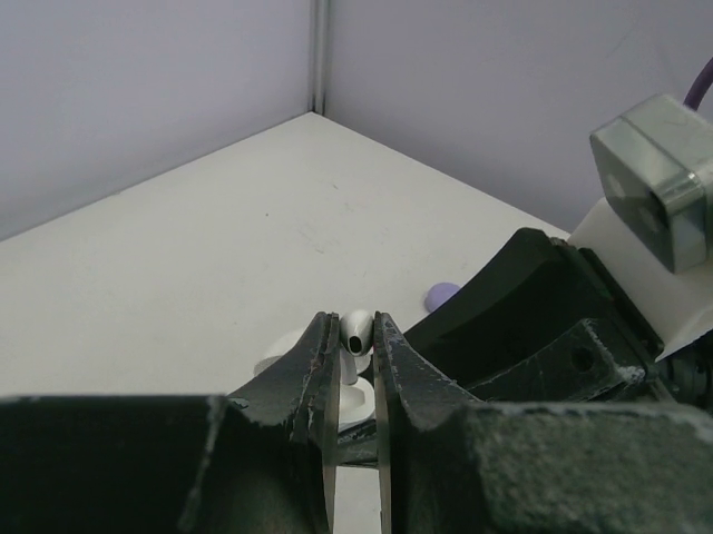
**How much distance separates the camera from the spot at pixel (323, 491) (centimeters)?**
approximately 8.5 cm

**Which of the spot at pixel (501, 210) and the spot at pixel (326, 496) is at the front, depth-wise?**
the spot at pixel (326, 496)

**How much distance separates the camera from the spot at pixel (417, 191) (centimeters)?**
approximately 68.7 cm

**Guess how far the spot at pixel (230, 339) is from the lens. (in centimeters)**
approximately 45.6 cm

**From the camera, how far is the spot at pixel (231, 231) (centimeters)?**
approximately 57.7 cm

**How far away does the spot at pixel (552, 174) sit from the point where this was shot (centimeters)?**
approximately 66.3 cm

